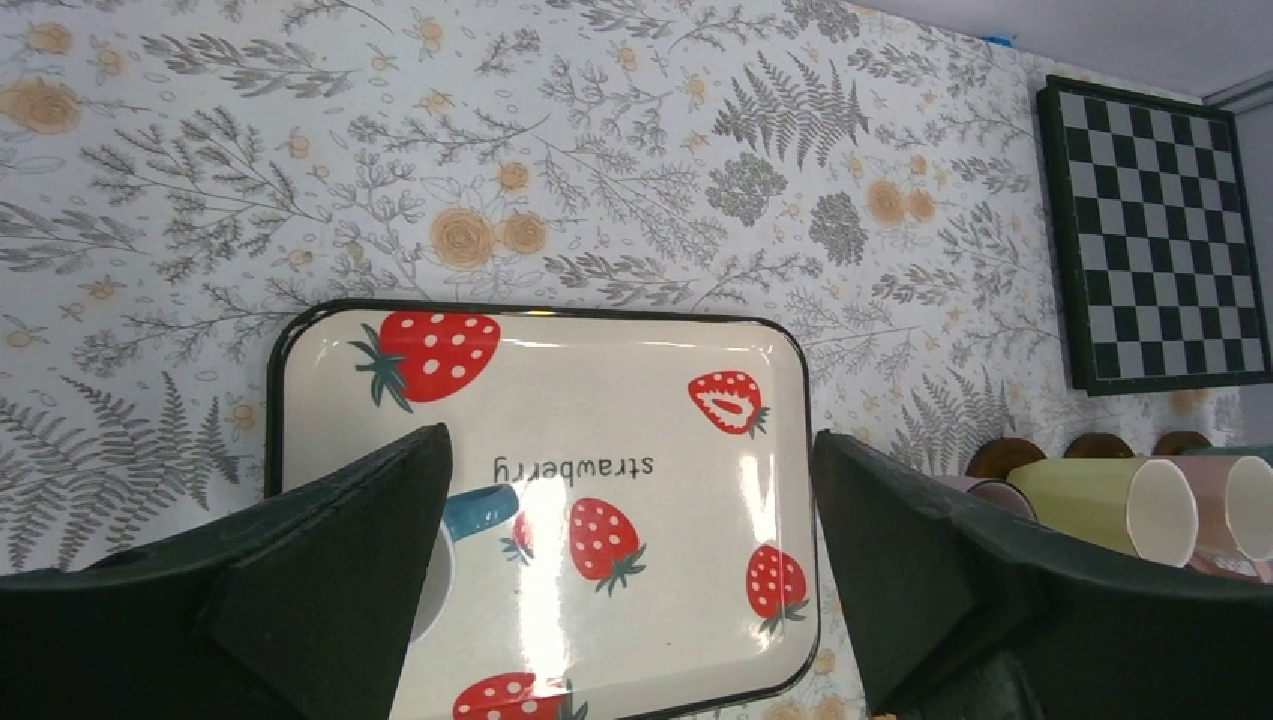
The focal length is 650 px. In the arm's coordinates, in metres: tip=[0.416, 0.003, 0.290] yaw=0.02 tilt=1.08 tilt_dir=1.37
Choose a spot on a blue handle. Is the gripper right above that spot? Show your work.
Blue handle: pixel (479, 509)
Going straight down, the gripper lands at: (467, 463)
Error right in the picture ≈ -0.005 m
Error up in the picture ≈ -0.024 m
Picture right, in the arm's axes = (cos(yaw), sin(yaw)) = (cos(0.02), sin(0.02)) = (1.000, 0.020)
Picture up, in the arm's axes = (-sin(yaw), cos(yaw)) = (-0.020, 1.000)
Move = error right * picture right + error up * picture up = -0.005 * (1.000, 0.020) + (-0.024) * (-0.020, 1.000) = (-0.005, -0.024) m
Target = tip + move = (0.416, 0.003) + (-0.005, -0.024) = (0.411, -0.021) m
Distance to move = sqrt((-0.005)^2 + (-0.024)^2) = 0.025 m
Lined up (within 0.02 m)? 0.025 >= 0.02, so no
